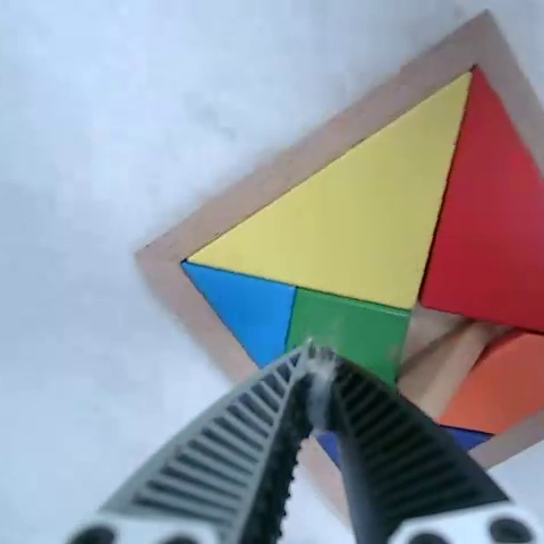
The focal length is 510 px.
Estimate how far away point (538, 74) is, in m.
0.147
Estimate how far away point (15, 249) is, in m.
0.162
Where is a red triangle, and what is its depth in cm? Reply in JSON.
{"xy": [508, 261], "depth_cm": 15.2}
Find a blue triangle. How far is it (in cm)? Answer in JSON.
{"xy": [253, 306], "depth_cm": 15.6}
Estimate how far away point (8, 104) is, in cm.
15.2
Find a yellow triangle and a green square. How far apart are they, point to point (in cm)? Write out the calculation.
Yellow triangle: pixel (349, 235), depth ≈ 15.0 cm
Green square: pixel (366, 331), depth ≈ 15.7 cm
Difference in the image plane ≈ 3.0 cm
Depth difference = 15.7 − 15.0 = 0.7 cm
Total distance = √(difference in the image plane² + depth difference²) = √(3.0² + 0.7²) = 3.1 cm
